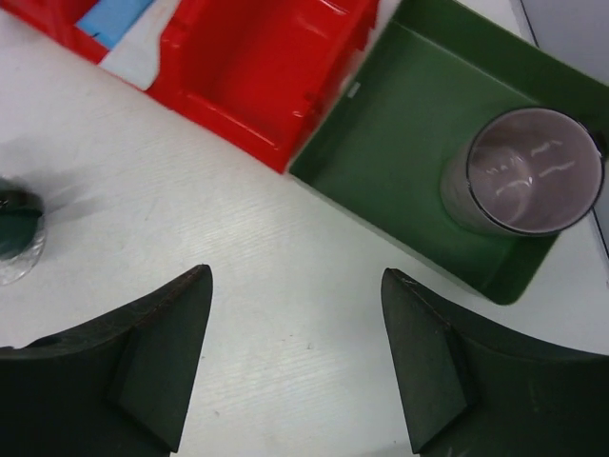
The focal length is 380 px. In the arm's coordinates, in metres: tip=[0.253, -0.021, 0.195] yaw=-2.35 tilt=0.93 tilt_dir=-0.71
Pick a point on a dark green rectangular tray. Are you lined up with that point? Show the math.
Dark green rectangular tray: at (419, 162)
Going straight down, the gripper lands at: (320, 259)
Offset right in the image ≈ 0.090 m
Offset up in the image ≈ 0.089 m
Image right, in the arm's axes = (cos(yaw), sin(yaw)) = (cos(-2.35), sin(-2.35)) = (-0.703, -0.711)
Image up, in the arm's axes = (-sin(yaw), cos(yaw)) = (0.711, -0.703)
Move = offset right × image right + offset up × image up = 0.090 × (-0.703, -0.711) + 0.089 × (0.711, -0.703) = (0.000, -0.127) m
Goal = tip + move = (0.253, -0.021) + (0.000, -0.127) = (0.253, -0.148) m
Distance to move = √(0.000² + (-0.127)²) = 0.127 m
Lined up (within 0.02 m)? 0.127 ≥ 0.02, so no
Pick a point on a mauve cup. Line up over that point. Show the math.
Mauve cup: at (528, 171)
Going straight down, the gripper lands at: (320, 259)
Offset right in the image ≈ 0.179 m
Offset up in the image ≈ 0.075 m
Image right, in the arm's axes = (cos(yaw), sin(yaw)) = (cos(-2.35), sin(-2.35)) = (-0.703, -0.711)
Image up, in the arm's axes = (-sin(yaw), cos(yaw)) = (0.711, -0.703)
Move = offset right × image right + offset up × image up = 0.179 × (-0.703, -0.711) + 0.075 × (0.711, -0.703) = (-0.073, -0.180) m
Goal = tip + move = (0.253, -0.021) + (-0.073, -0.180) = (0.180, -0.201) m
Distance to move = √((-0.073)² + (-0.180)²) = 0.194 m
Lined up to begin with (within 0.02 m)? 0.194 ≥ 0.02, so no
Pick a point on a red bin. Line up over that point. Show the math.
Red bin: at (258, 67)
Going straight down, the gripper lands at: (320, 259)
Offset right in the image ≈ -0.058 m
Offset up in the image ≈ 0.183 m
Image right, in the arm's axes = (cos(yaw), sin(yaw)) = (cos(-2.35), sin(-2.35)) = (-0.703, -0.711)
Image up, in the arm's axes = (-sin(yaw), cos(yaw)) = (0.711, -0.703)
Move = offset right × image right + offset up × image up = -0.058 × (-0.703, -0.711) + 0.183 × (0.711, -0.703) = (0.171, -0.087) m
Goal = tip + move = (0.253, -0.021) + (0.171, -0.087) = (0.424, -0.108) m
Distance to move = √(0.171² + (-0.087)²) = 0.192 m
Lined up to begin with (within 0.02 m)? 0.192 ≥ 0.02, so no
